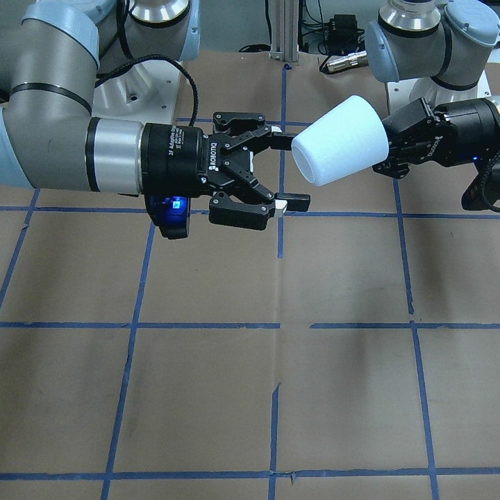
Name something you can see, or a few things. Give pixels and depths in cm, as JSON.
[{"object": "black power adapter", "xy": [343, 36], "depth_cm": 222.2}, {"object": "aluminium frame post", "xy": [284, 14], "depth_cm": 109.4}]
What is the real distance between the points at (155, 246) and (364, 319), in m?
0.415
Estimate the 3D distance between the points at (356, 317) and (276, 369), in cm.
16.8
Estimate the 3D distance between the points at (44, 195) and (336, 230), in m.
0.585
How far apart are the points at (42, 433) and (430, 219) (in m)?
0.778
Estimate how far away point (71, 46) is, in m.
0.490
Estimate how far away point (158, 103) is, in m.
1.089
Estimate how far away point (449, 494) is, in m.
0.731
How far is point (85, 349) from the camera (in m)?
0.816
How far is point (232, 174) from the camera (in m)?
0.502
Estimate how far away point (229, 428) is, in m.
0.765
